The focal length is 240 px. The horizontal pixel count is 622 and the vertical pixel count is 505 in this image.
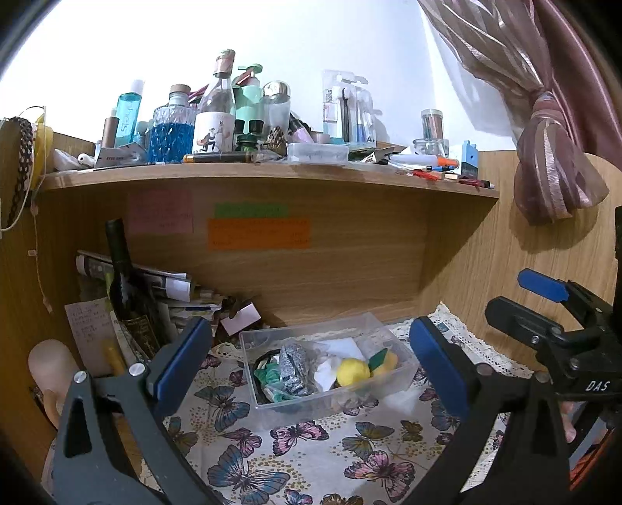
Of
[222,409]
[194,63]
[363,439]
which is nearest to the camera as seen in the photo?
[363,439]

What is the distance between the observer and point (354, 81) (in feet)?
1.290

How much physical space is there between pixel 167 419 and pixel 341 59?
2.542 feet

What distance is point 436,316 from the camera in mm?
517

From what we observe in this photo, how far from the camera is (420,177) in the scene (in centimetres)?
28.8

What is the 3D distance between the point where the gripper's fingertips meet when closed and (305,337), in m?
0.318

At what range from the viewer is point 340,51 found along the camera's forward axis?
421 mm

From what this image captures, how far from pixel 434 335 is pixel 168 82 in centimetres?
58.8

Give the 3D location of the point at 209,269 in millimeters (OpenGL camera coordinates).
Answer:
(-205, -35, -453)

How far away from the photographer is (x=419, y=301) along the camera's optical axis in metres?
0.606

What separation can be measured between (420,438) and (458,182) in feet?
1.294

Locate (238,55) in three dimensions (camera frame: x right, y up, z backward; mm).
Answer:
(-156, 425, -370)

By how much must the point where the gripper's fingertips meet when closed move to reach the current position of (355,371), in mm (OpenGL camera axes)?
(62, -133, -170)

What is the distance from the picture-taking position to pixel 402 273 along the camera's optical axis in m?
0.588

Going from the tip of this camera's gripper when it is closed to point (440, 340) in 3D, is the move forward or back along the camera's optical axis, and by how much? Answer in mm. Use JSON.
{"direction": "back", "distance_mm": 46}

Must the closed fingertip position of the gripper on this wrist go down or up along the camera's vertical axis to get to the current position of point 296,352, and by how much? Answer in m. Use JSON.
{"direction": "down", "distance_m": 0.102}

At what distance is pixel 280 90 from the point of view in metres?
0.307

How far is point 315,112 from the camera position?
45.0cm

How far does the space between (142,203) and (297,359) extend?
1.325ft

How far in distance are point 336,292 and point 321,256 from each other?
98 mm

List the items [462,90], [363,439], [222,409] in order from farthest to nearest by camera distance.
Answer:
[462,90]
[222,409]
[363,439]

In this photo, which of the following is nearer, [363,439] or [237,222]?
[363,439]

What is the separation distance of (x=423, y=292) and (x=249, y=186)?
50.7 centimetres

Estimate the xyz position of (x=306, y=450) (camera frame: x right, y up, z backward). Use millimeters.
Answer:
(-7, -261, -233)

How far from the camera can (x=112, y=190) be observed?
0.349m

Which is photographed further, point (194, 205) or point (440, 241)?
point (440, 241)
